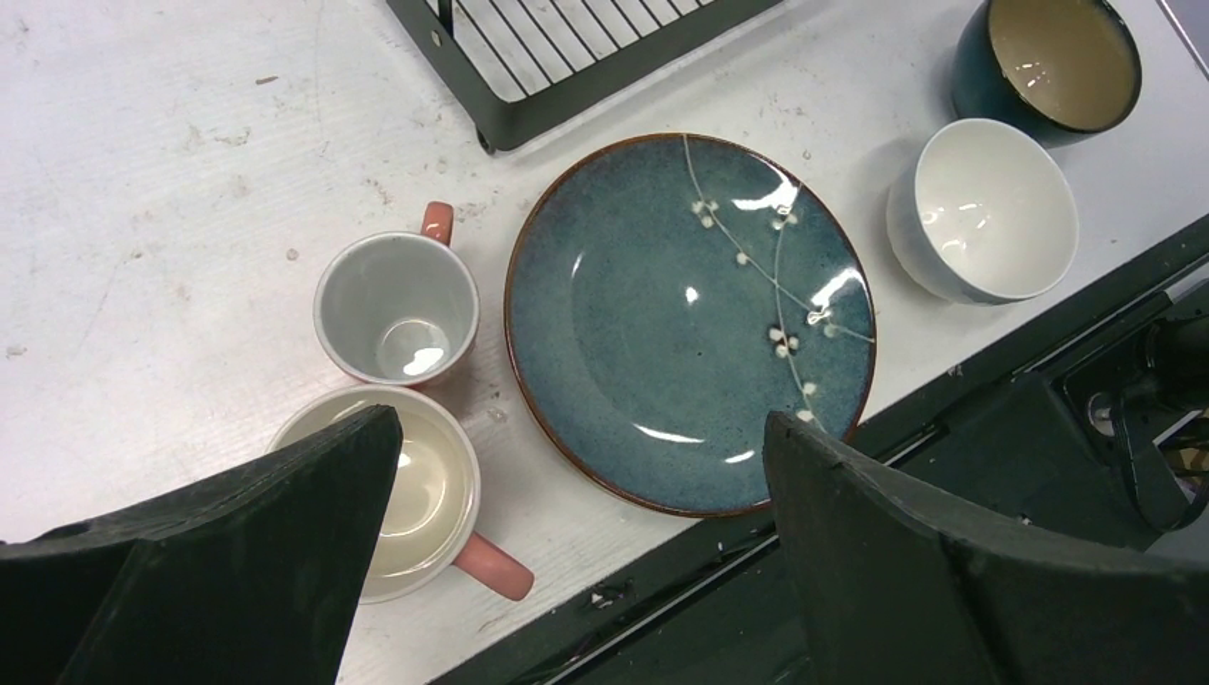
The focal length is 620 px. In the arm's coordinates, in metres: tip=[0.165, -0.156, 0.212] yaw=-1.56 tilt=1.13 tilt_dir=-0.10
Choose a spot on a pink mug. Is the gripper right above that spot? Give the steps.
Pink mug: pixel (429, 538)
Spot straight below the gripper: (512, 463)
Offset right in the picture ~ -0.038 m
Offset up in the picture ~ -0.035 m
Picture right, in the arm's axes = (cos(yaw), sin(yaw)) = (cos(-1.56), sin(-1.56)) = (0.011, -1.000)
Picture up, in the arm's axes = (-sin(yaw), cos(yaw)) = (1.000, 0.011)
Move = offset right * picture right + offset up * picture up = -0.038 * (0.011, -1.000) + (-0.035) * (1.000, 0.011) = (-0.035, 0.038) m
New position = tip + move = (0.165, -0.156) + (-0.035, 0.038) = (0.130, -0.118) m
Length of the move = sqrt((-0.035)**2 + 0.038**2) = 0.052 m
Lined up (within 0.02 m)? 0.052 >= 0.02, so no
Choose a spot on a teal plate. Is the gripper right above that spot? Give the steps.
Teal plate: pixel (690, 307)
Spot straight below the gripper: (512, 463)
Offset right in the picture ~ 0.095 m
Offset up in the picture ~ 0.088 m
Picture right, in the arm's axes = (cos(yaw), sin(yaw)) = (cos(-1.56), sin(-1.56)) = (0.011, -1.000)
Picture up, in the arm's axes = (-sin(yaw), cos(yaw)) = (1.000, 0.011)
Move = offset right * picture right + offset up * picture up = 0.095 * (0.011, -1.000) + 0.088 * (1.000, 0.011) = (0.089, -0.094) m
New position = tip + move = (0.165, -0.156) + (0.089, -0.094) = (0.254, -0.250) m
Length of the move = sqrt(0.089**2 + (-0.094)**2) = 0.129 m
Lined up (within 0.02 m)? 0.129 >= 0.02, so no
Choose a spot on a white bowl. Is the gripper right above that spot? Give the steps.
White bowl: pixel (980, 213)
Spot straight below the gripper: (512, 463)
Offset right in the picture ~ 0.306 m
Offset up in the picture ~ 0.170 m
Picture right, in the arm's axes = (cos(yaw), sin(yaw)) = (cos(-1.56), sin(-1.56)) = (0.011, -1.000)
Picture up, in the arm's axes = (-sin(yaw), cos(yaw)) = (1.000, 0.011)
Move = offset right * picture right + offset up * picture up = 0.306 * (0.011, -1.000) + 0.170 * (1.000, 0.011) = (0.173, -0.304) m
New position = tip + move = (0.165, -0.156) + (0.173, -0.304) = (0.338, -0.460) m
Length of the move = sqrt(0.173**2 + (-0.304)**2) = 0.350 m
Lined up (within 0.02 m)? 0.350 >= 0.02, so no
